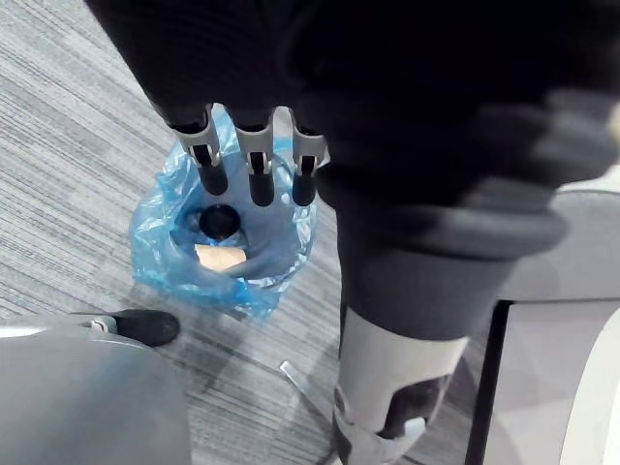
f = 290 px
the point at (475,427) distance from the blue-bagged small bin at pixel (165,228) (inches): 40
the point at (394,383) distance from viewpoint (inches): 3
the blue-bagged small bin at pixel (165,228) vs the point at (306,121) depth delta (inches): 10
